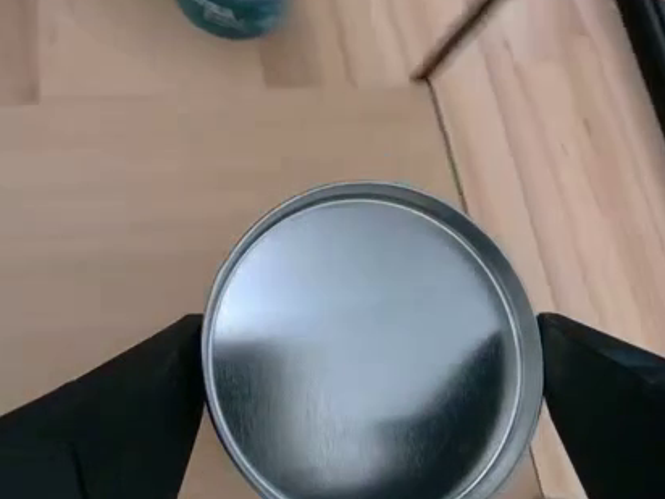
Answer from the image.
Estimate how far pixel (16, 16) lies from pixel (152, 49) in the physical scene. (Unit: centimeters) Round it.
The distance is about 6cm.

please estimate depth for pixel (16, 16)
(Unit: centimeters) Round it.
About 25cm.

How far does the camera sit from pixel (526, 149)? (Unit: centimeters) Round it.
The camera is 33cm from pixel (526, 149).

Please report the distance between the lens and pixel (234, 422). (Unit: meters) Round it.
0.09m.

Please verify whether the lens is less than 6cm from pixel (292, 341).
nope

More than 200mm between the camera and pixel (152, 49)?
yep

